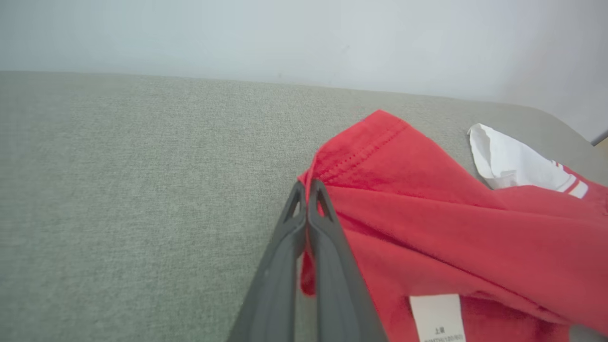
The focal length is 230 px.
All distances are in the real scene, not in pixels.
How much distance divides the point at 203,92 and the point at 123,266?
173 mm

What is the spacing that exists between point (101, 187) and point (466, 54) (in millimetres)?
634

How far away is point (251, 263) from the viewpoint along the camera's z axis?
0.134 meters

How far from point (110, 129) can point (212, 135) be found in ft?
0.250

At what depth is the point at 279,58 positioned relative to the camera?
1.325ft

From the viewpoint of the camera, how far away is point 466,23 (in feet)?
1.350

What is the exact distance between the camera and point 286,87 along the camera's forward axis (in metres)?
0.273

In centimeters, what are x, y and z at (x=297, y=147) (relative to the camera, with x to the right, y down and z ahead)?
(-0.6, -2.9, 20.1)

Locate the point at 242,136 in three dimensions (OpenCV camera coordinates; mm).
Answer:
(-53, -38, 195)

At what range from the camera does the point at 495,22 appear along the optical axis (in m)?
0.419

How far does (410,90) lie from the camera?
1.680ft

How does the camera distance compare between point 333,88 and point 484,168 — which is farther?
point 333,88

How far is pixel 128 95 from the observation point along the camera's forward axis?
20.1 centimetres

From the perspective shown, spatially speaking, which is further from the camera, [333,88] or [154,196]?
[333,88]

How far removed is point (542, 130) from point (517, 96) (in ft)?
0.913

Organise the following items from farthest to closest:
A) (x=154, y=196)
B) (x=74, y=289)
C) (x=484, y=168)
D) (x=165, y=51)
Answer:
(x=165, y=51)
(x=484, y=168)
(x=154, y=196)
(x=74, y=289)

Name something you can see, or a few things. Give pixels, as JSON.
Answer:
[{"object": "garment", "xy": [427, 199]}]

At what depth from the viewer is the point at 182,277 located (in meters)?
0.123
